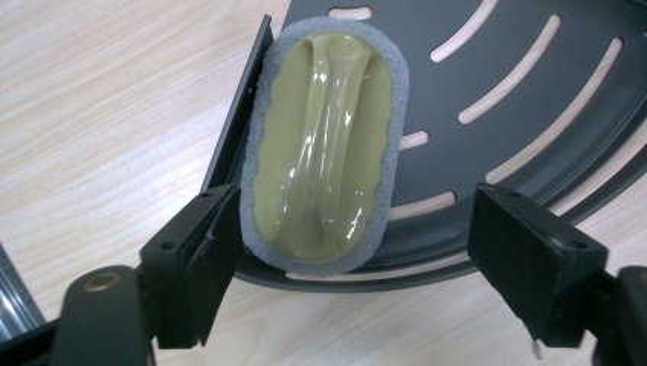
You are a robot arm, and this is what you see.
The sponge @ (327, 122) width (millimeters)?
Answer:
79
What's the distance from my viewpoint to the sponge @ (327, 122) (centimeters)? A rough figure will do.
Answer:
16
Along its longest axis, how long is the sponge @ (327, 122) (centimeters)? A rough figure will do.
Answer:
14
